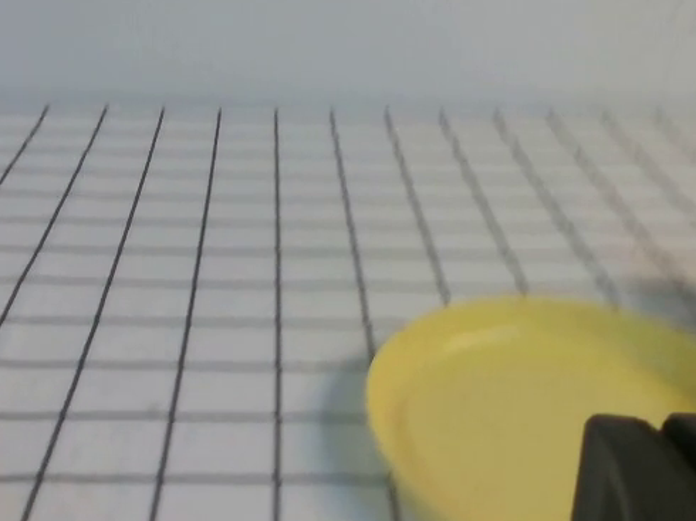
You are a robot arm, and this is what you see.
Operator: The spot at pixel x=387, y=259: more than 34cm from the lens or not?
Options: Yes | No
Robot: Yes
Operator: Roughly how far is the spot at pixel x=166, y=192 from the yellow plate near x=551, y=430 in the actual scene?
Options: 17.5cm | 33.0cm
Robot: 33.0cm
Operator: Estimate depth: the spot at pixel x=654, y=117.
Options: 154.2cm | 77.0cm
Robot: 77.0cm
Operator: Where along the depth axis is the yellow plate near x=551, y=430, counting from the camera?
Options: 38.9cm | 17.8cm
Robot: 38.9cm
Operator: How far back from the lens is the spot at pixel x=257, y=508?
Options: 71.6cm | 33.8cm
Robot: 33.8cm
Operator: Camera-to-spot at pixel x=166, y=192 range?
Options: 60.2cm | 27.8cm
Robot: 60.2cm
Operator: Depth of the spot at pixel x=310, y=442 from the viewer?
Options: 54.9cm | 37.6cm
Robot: 37.6cm
